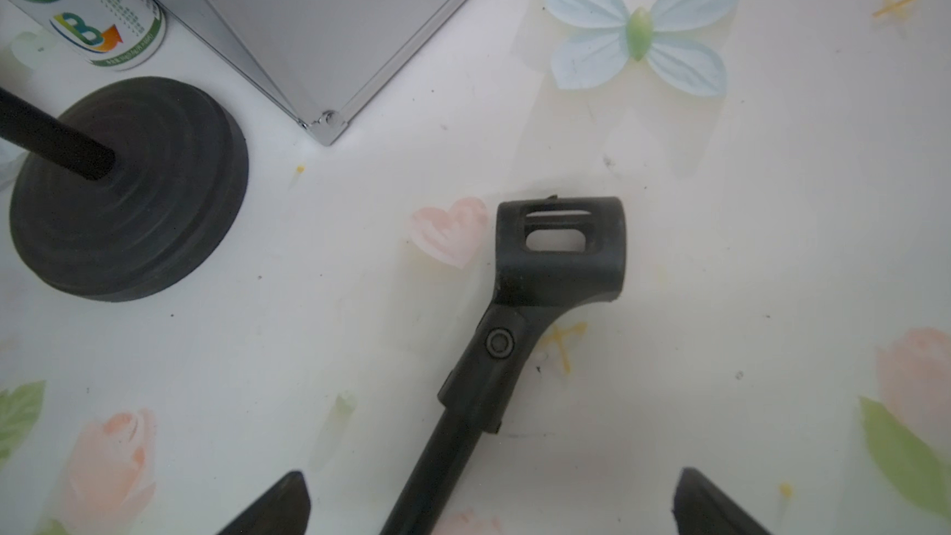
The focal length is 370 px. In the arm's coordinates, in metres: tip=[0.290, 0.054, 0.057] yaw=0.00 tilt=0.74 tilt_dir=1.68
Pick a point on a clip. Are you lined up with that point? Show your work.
Clip: pixel (485, 387)
Going straight down, the gripper lands at: (505, 453)
Gap right in the image ≈ -0.005 m
Gap up in the image ≈ 0.023 m
Image right, in the arm's axes = (cos(yaw), sin(yaw)) = (cos(0.00), sin(0.00)) = (1.000, 0.000)
Image up, in the arm's axes = (-sin(yaw), cos(yaw)) = (0.000, 1.000)
Move = gap right × image right + gap up × image up = -0.005 × (1.000, 0.000) + 0.023 × (0.000, 1.000) = (-0.005, 0.023) m
Goal = tip + move = (0.290, 0.054) + (-0.005, 0.023) = (0.285, 0.077) m
Length of the move = √((-0.005)² + 0.023²) = 0.024 m
Lined up (within 0.02 m)? 0.024 ≥ 0.02, so no
